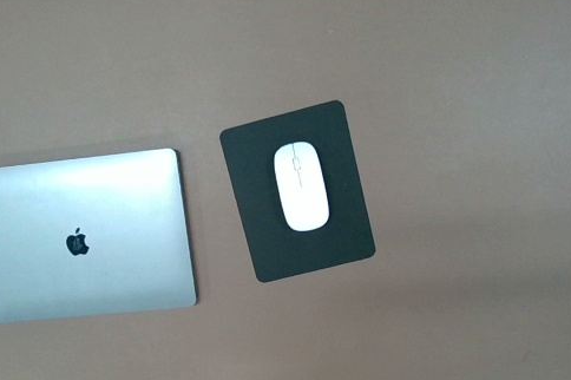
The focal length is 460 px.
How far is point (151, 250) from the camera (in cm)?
61.0
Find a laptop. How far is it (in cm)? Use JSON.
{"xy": [81, 236], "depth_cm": 61.0}
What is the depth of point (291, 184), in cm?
57.3
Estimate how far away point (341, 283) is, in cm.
61.8
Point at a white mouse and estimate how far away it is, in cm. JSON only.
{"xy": [300, 178], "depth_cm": 57.2}
